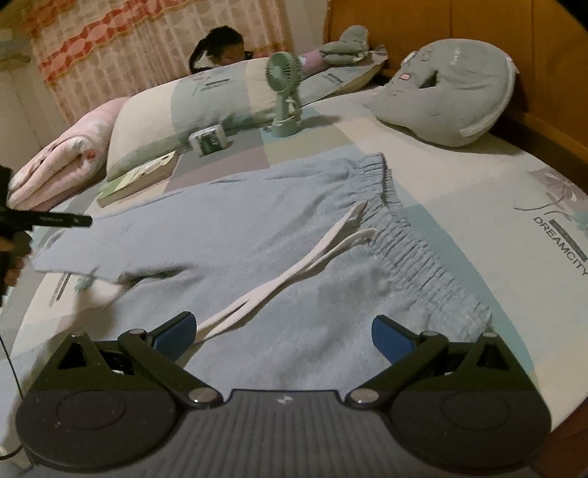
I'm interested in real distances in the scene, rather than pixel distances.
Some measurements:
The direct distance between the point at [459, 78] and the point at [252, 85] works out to 55.9 cm.
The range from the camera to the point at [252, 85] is 68.6 cm.
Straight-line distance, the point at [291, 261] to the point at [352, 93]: 79.4 cm.
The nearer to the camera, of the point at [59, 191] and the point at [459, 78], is the point at [459, 78].
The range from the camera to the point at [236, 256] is 32.5 cm.
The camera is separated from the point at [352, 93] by 80.4 cm.
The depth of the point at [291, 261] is 28.5 cm.
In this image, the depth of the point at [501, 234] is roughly 24.0 cm.
